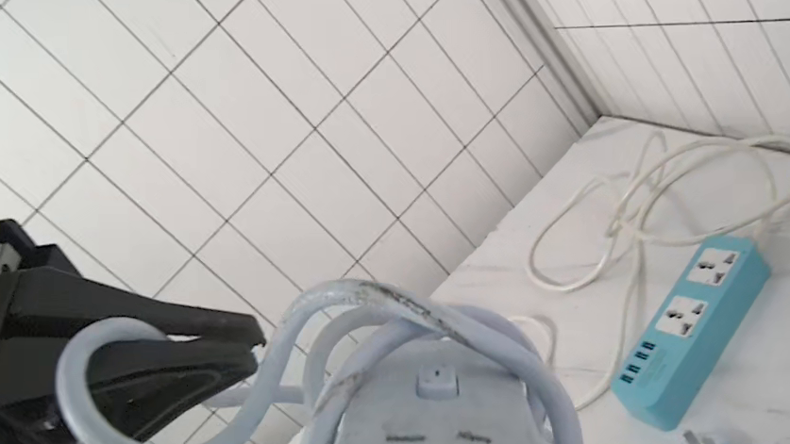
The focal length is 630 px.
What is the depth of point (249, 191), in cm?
84.0
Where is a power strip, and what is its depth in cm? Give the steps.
Position in the image: (684, 337)
Endpoints: (636, 416), (744, 239)
Size in the image = sqrt((744 - 636)^2 + (416 - 239)^2) = 207 px
True size ≈ 16.8 cm
Depth = focal length * true size / size in the image = 630 * 16.8 / 207 = 51.1 cm
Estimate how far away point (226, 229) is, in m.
0.842
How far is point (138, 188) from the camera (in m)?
0.798
